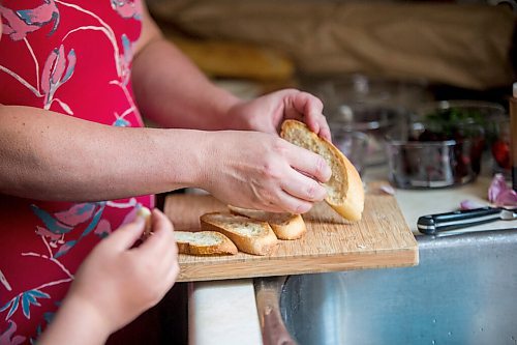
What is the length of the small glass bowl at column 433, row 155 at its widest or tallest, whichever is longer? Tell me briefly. 0.13 m end to end.
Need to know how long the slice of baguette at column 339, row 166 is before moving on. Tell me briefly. Looks like 0.14 m.
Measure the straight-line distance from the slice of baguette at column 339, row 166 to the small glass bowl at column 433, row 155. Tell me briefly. 0.28 m or so.
